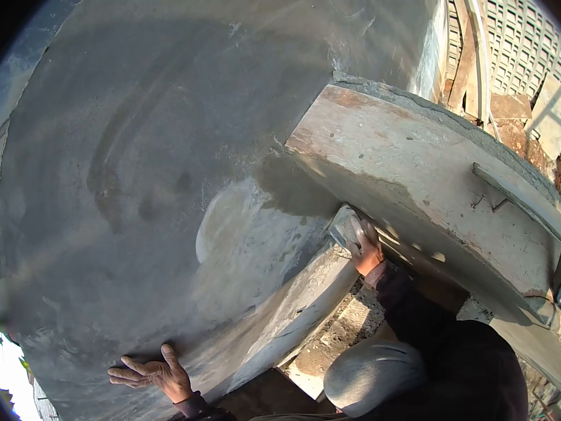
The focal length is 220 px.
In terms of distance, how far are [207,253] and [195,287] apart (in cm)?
6.1

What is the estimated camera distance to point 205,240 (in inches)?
10.11

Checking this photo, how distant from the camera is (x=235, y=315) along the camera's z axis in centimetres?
40.9

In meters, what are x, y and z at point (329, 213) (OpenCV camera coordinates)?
(0.117, 0.006, 0.509)

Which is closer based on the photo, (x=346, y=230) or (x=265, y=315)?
(x=346, y=230)

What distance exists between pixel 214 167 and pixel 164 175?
0.057 m

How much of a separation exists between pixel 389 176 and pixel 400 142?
0.044m

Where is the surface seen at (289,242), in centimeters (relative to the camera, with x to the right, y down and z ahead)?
(1.9, 6.4, 43.4)

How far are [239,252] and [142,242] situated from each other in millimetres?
163

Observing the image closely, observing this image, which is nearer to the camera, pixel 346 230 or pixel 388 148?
pixel 388 148

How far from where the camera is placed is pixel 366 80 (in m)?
0.251

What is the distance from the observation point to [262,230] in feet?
1.121

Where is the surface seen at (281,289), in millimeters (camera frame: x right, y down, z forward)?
(3, 204, 530)

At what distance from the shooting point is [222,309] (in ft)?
1.180

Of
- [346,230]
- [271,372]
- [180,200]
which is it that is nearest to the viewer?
[180,200]

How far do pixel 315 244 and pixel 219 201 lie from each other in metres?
0.354

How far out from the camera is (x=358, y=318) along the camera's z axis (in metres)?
1.549

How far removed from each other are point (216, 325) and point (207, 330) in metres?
0.023

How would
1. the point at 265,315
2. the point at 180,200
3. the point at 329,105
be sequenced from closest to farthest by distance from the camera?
the point at 180,200 → the point at 329,105 → the point at 265,315

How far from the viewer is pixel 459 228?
0.153 metres

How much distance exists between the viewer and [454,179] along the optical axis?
6.45 inches

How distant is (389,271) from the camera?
1.300ft
